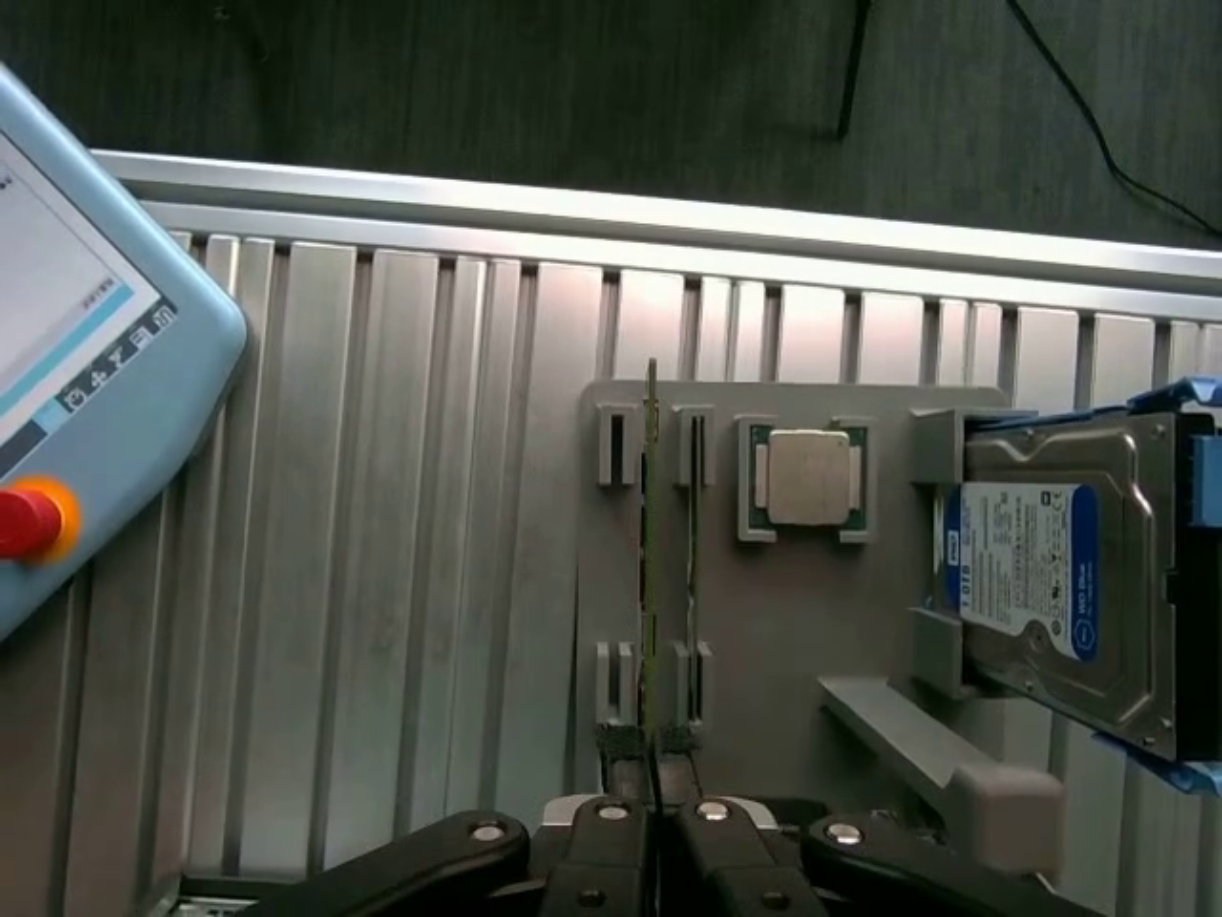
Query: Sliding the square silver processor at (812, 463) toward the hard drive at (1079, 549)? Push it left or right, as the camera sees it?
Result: right
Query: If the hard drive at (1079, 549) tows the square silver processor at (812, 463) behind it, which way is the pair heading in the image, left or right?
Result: right
